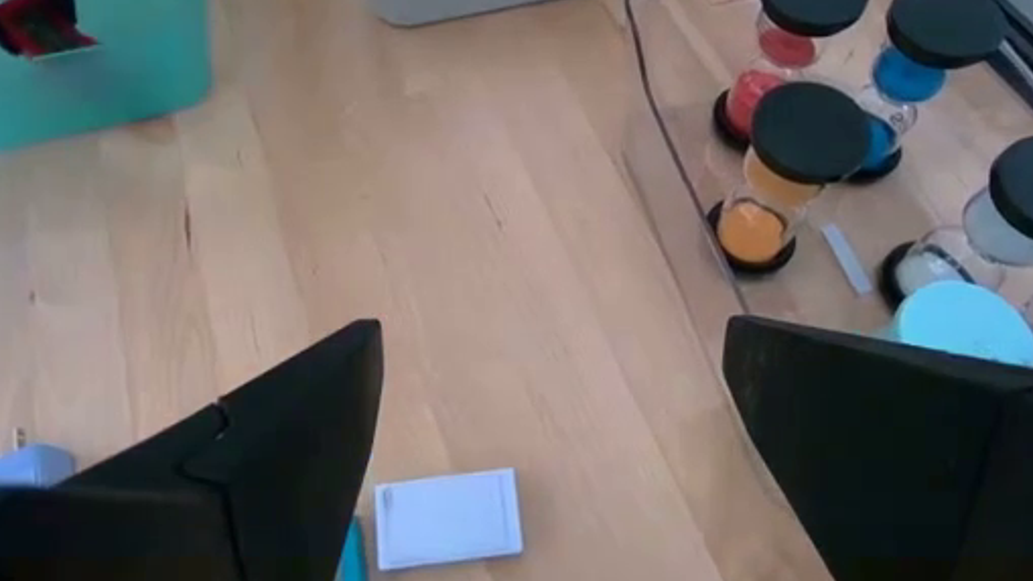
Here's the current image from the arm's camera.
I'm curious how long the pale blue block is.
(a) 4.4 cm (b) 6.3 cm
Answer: b
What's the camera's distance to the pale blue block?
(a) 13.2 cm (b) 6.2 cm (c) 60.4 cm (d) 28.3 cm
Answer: d
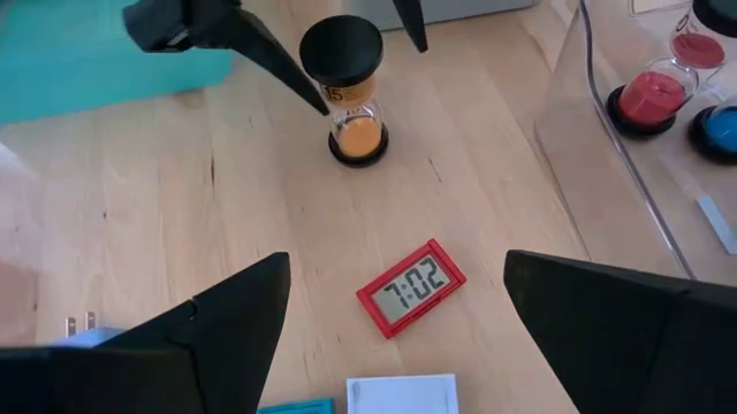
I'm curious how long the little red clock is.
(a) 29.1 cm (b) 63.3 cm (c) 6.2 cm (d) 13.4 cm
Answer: c
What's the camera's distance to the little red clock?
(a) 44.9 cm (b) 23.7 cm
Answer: b
